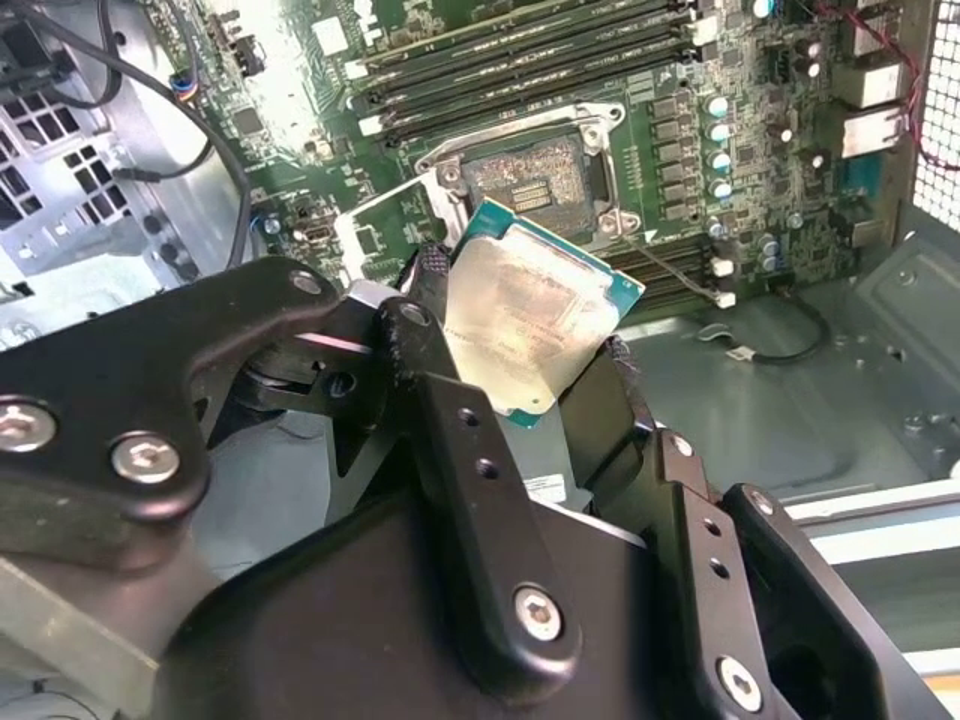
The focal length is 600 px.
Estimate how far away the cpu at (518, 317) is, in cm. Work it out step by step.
True size ≈ 4.1 cm
Opposite edges: (448, 277), (590, 359)
Size in the image = sqrt((590 - 448)^2 + (359 - 277)^2) = 164 px
Distance from the camera = focal length * true size / size in the image = 600 * 4.1 / 164 = 15.0 cm
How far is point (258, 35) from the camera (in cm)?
26.1
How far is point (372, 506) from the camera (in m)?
0.075
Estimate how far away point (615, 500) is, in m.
0.116
